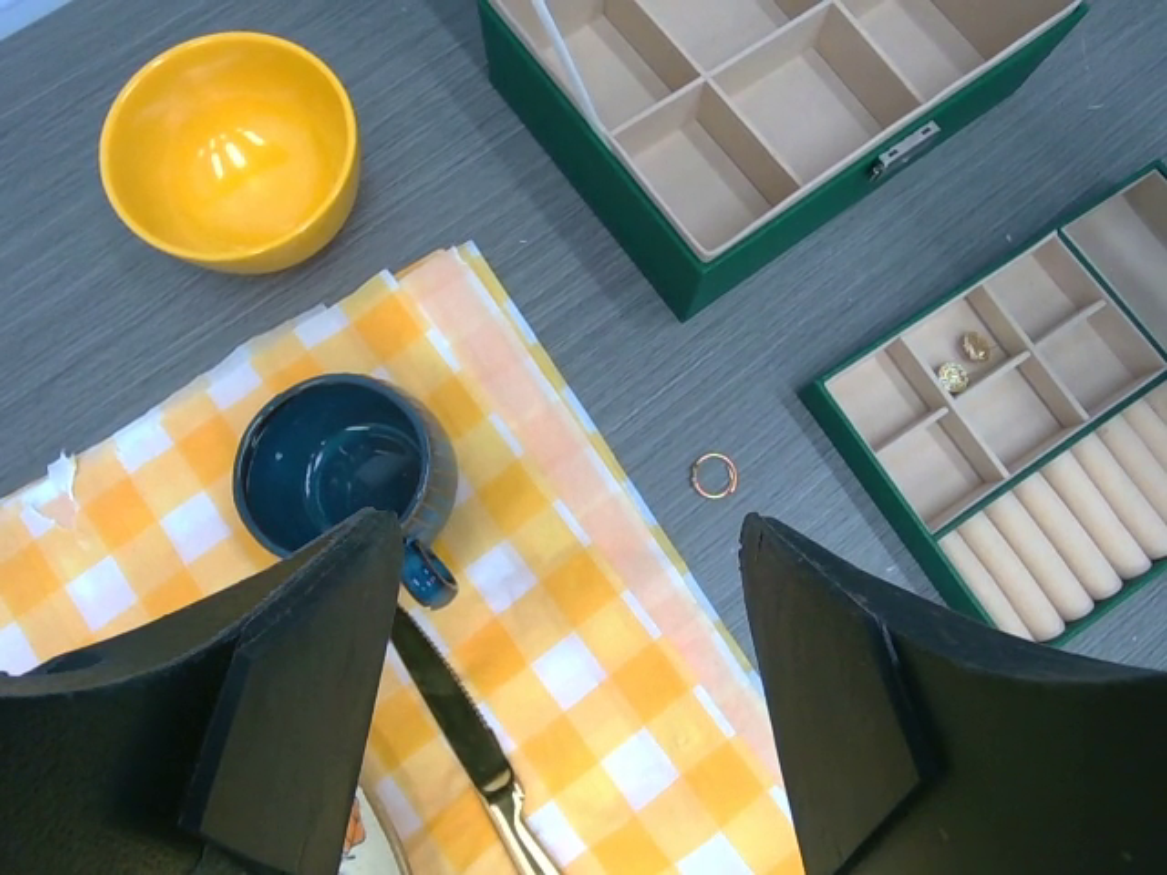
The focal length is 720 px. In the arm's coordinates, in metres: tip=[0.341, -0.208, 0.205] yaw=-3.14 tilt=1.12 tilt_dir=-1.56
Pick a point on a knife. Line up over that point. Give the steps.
Knife: at (476, 746)
Spot straight below the gripper: (575, 577)
Offset right in the image ~ -0.042 m
Offset up in the image ~ -0.072 m
Image right, in the arm's axes = (cos(yaw), sin(yaw)) = (cos(-3.14), sin(-3.14)) = (-1.000, -0.002)
Image up, in the arm's axes = (-sin(yaw), cos(yaw)) = (0.002, -1.000)
Move = offset right * image right + offset up * image up = -0.042 * (-1.000, -0.002) + (-0.072) * (0.002, -1.000) = (0.042, 0.072) m
Goal = tip + move = (0.341, -0.208) + (0.042, 0.072) = (0.383, -0.136) m
Length of the move = sqrt(0.042**2 + 0.072**2) = 0.083 m
Lined up to begin with (within 0.02 m)? 0.083 >= 0.02, so no
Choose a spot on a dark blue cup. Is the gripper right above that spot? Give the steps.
Dark blue cup: at (341, 445)
Spot straight below the gripper: (575, 577)
Offset right in the image ~ -0.109 m
Offset up in the image ~ 0.060 m
Image right, in the arm's axes = (cos(yaw), sin(yaw)) = (cos(-3.14), sin(-3.14)) = (-1.000, -0.002)
Image up, in the arm's axes = (-sin(yaw), cos(yaw)) = (0.002, -1.000)
Move = offset right * image right + offset up * image up = -0.109 * (-1.000, -0.002) + 0.060 * (0.002, -1.000) = (0.109, -0.060) m
Goal = tip + move = (0.341, -0.208) + (0.109, -0.060) = (0.450, -0.268) m
Length of the move = sqrt(0.109**2 + (-0.060)**2) = 0.124 m
Lined up (within 0.02 m)? 0.124 >= 0.02, so no
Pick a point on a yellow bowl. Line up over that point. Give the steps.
Yellow bowl: at (228, 137)
Spot straight below the gripper: (575, 577)
Offset right in the image ~ -0.169 m
Offset up in the image ~ 0.209 m
Image right, in the arm's axes = (cos(yaw), sin(yaw)) = (cos(-3.14), sin(-3.14)) = (-1.000, -0.002)
Image up, in the arm's axes = (-sin(yaw), cos(yaw)) = (0.002, -1.000)
Move = offset right * image right + offset up * image up = -0.169 * (-1.000, -0.002) + 0.209 * (0.002, -1.000) = (0.169, -0.209) m
Goal = tip + move = (0.341, -0.208) + (0.169, -0.209) = (0.510, -0.417) m
Length of the move = sqrt(0.169**2 + (-0.209)**2) = 0.269 m
Lined up to begin with (within 0.02 m)? 0.269 >= 0.02, so no
